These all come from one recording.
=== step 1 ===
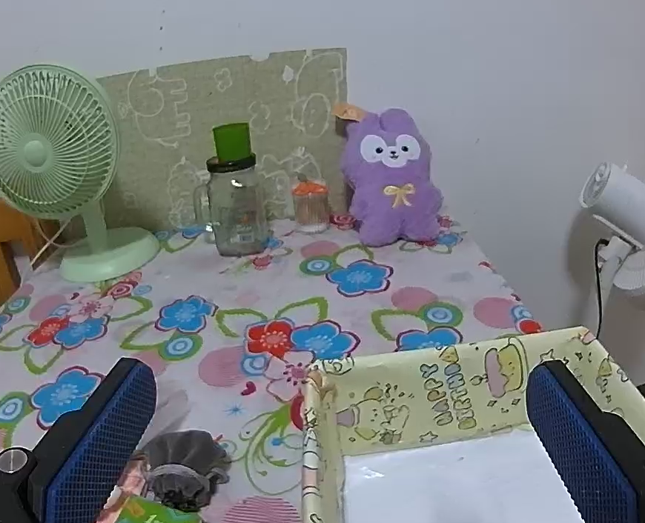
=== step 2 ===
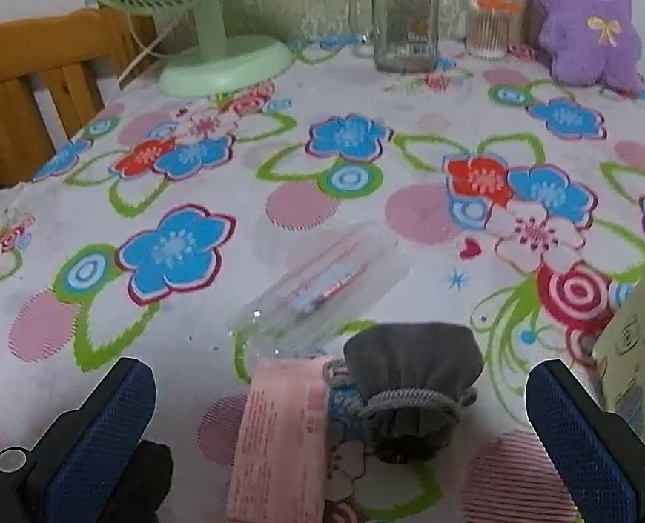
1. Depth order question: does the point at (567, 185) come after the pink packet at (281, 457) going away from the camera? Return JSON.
{"answer": true}
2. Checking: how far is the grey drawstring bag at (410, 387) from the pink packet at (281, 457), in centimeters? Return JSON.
{"answer_cm": 6.3}
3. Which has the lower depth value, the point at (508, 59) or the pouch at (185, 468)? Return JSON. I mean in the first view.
{"answer": "pouch at (185, 468)"}
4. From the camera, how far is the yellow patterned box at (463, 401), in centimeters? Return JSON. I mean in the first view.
{"answer_cm": 28.9}
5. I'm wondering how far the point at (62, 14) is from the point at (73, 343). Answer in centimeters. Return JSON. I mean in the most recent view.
{"answer_cm": 63.5}
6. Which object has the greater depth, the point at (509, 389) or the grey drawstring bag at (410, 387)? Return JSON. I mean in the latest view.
{"answer": "point at (509, 389)"}
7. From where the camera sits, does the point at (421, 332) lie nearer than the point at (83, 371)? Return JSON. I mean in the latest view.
{"answer": true}
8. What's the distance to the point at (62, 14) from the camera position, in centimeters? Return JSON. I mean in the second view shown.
{"answer_cm": 58.7}
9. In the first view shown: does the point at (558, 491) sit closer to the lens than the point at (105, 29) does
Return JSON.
{"answer": true}
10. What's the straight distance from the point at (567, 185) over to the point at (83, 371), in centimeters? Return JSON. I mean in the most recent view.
{"answer_cm": 35.4}
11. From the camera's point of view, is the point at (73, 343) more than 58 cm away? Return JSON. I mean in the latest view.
{"answer": false}
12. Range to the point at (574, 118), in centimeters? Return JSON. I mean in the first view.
{"answer_cm": 73.1}
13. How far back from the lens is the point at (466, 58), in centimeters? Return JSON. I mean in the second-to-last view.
{"answer_cm": 68.2}
